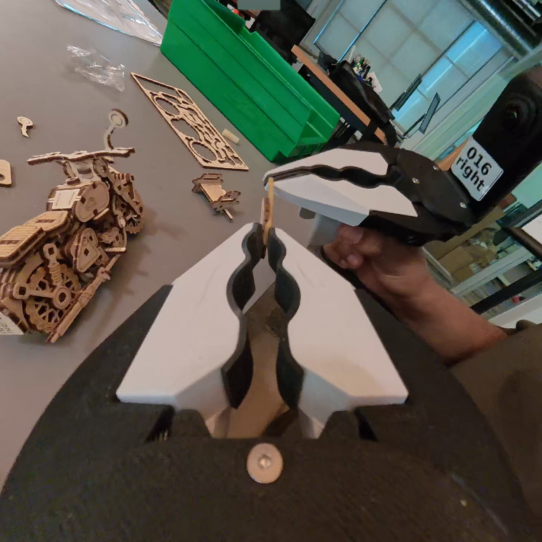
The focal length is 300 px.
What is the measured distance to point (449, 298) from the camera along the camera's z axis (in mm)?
293

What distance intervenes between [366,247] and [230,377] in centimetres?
17.7

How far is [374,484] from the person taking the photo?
0.162ft

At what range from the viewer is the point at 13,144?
0.20 meters

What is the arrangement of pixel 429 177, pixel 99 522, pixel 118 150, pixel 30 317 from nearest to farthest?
pixel 99 522
pixel 30 317
pixel 118 150
pixel 429 177

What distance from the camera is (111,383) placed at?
6.8 cm

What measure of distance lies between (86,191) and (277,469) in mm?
163

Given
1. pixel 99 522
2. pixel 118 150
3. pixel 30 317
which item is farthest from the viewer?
pixel 118 150

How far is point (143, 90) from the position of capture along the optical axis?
359 mm

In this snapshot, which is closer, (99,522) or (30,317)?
(99,522)

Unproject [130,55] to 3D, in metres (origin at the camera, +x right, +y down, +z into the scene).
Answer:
(-0.195, -0.299, 0.401)

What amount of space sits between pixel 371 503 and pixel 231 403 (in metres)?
0.04

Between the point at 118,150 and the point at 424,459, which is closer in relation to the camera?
the point at 424,459

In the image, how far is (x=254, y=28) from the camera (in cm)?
275.3

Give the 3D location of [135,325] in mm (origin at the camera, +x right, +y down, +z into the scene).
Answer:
(-37, 15, 82)

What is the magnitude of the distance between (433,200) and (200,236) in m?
0.19

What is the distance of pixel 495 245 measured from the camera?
158.63 inches

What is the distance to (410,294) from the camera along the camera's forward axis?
267mm

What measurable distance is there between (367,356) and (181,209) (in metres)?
0.24

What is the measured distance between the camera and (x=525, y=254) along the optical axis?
10.289 feet

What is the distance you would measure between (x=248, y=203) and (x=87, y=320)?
0.23 m

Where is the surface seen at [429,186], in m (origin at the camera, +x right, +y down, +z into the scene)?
(0.117, -0.063, 0.219)
